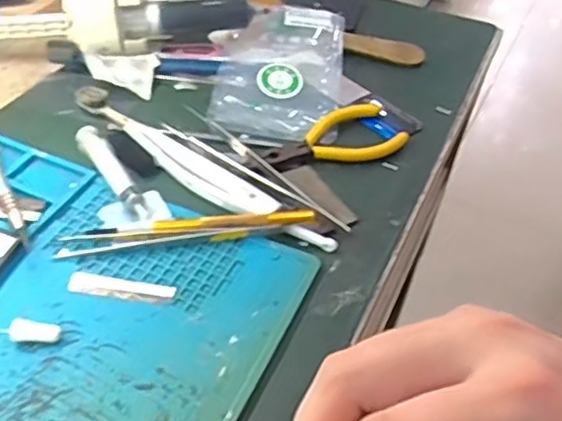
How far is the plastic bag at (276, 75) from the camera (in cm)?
51.0
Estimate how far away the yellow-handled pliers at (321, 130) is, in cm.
44.9
